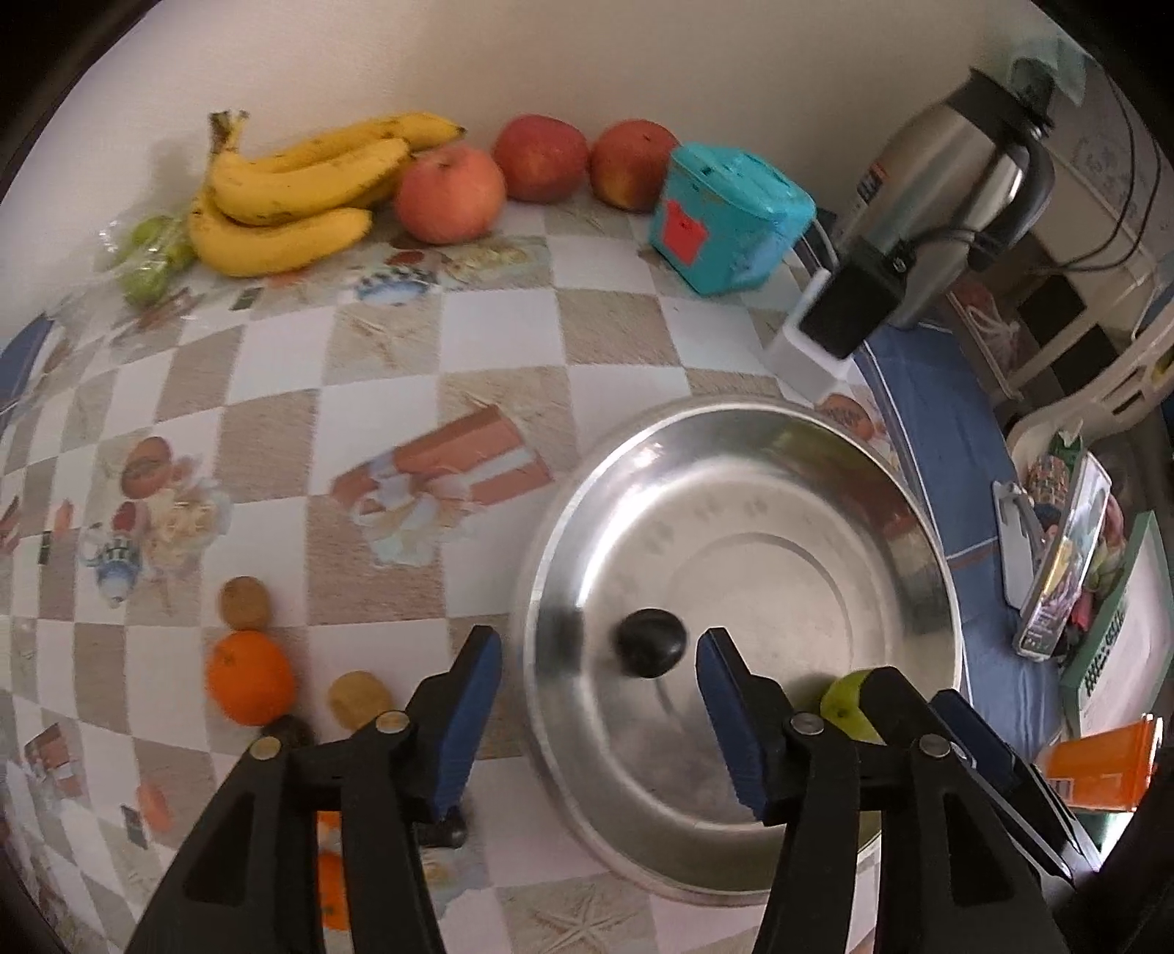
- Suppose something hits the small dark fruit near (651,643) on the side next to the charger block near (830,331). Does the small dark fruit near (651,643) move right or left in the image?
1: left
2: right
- 1
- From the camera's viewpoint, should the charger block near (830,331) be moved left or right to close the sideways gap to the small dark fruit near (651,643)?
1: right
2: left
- 2
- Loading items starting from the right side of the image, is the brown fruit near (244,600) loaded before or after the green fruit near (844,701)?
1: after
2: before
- 1
